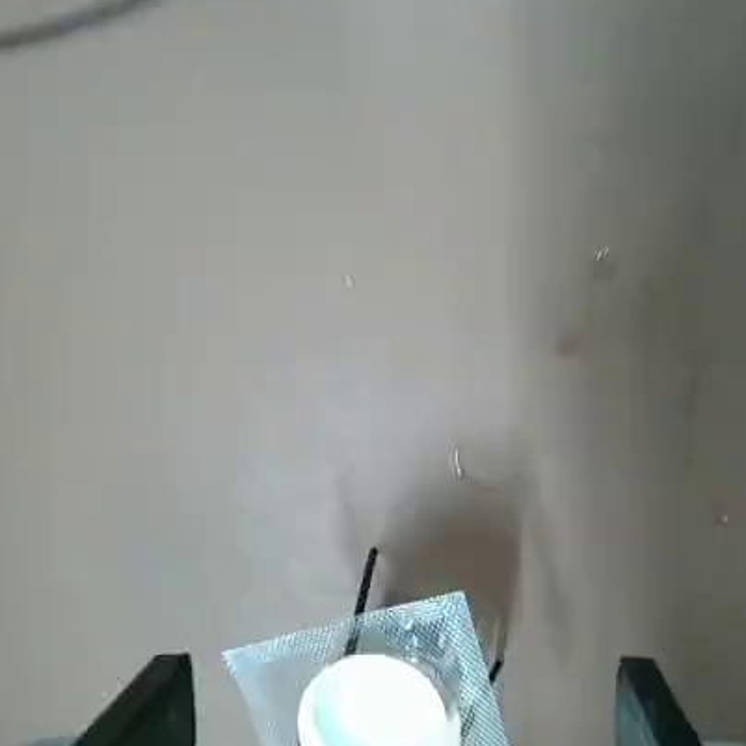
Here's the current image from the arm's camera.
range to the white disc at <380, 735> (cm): 35.4
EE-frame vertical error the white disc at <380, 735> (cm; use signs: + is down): 12.2
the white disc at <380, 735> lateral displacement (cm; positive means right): -2.8
